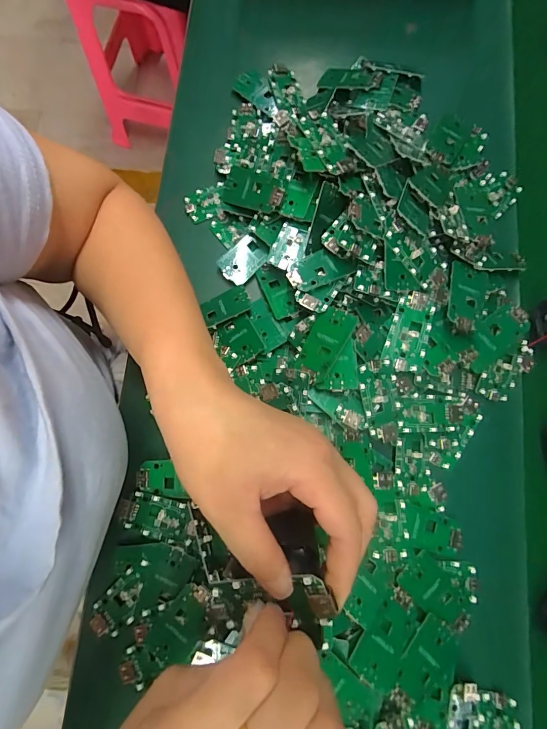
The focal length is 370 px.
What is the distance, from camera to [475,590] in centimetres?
28.9

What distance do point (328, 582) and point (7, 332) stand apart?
0.605 ft

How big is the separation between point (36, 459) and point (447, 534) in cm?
29.2

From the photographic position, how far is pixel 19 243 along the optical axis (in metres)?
0.185

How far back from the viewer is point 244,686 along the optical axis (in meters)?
0.131

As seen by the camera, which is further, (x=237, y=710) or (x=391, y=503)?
(x=391, y=503)

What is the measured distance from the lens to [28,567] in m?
0.156

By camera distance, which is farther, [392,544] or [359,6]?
[359,6]

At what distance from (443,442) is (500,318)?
0.117m

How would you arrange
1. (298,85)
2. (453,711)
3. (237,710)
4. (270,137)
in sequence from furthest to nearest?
(298,85), (270,137), (453,711), (237,710)

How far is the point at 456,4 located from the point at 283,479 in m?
0.550

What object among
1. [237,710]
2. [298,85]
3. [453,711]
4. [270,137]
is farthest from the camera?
[298,85]

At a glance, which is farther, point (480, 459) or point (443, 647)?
point (480, 459)

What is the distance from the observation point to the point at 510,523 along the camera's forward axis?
1.043ft

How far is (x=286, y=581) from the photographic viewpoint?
169 millimetres

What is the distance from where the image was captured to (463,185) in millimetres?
347

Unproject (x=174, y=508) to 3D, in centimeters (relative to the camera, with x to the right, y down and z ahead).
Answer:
(-7.9, 11.4, 29.1)

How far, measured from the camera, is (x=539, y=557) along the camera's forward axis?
31.3 cm

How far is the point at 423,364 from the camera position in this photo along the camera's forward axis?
0.955 ft

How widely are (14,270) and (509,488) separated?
15.79 inches

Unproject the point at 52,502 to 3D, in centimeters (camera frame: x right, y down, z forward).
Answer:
(-9.8, 6.2, 16.4)

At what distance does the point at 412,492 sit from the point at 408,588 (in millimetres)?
70

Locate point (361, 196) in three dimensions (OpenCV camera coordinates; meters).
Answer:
(0.073, -0.140, 0.305)
